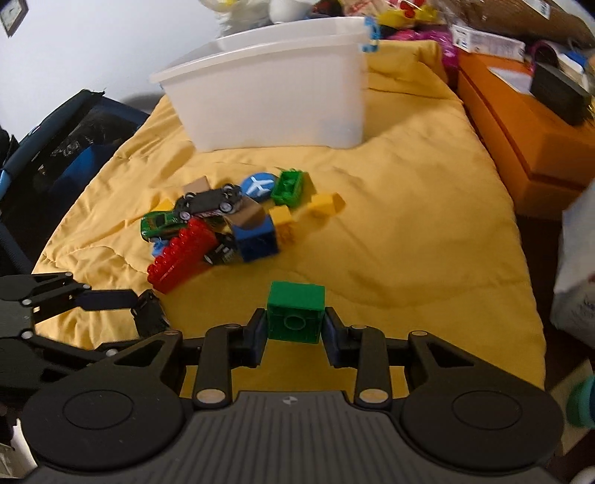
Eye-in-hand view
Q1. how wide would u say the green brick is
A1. 0.027m

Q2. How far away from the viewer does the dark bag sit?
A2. 0.800m

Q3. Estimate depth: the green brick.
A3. 0.128m

